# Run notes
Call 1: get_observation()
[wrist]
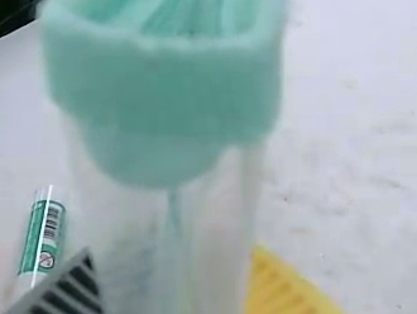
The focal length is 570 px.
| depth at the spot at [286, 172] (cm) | 33 |
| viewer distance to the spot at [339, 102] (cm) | 37 |
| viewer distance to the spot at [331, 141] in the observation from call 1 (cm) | 34 |
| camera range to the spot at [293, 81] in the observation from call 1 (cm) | 39 |
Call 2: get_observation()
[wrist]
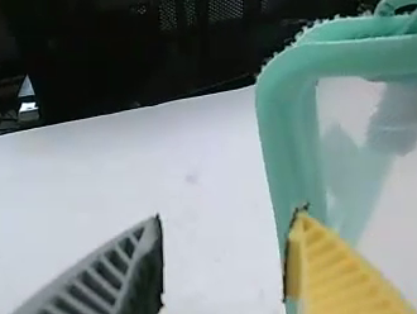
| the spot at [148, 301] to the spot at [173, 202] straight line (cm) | 30 |
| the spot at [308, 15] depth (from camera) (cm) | 66 |
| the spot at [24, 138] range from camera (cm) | 50 |
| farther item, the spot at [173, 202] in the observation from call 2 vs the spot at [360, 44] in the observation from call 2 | spot at [173, 202] in the observation from call 2 |
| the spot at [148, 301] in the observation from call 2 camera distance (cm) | 12 |
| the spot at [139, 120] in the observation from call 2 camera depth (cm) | 51 |
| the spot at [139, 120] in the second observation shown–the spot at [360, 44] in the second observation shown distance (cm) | 37 |
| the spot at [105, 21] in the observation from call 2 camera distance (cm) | 60 |
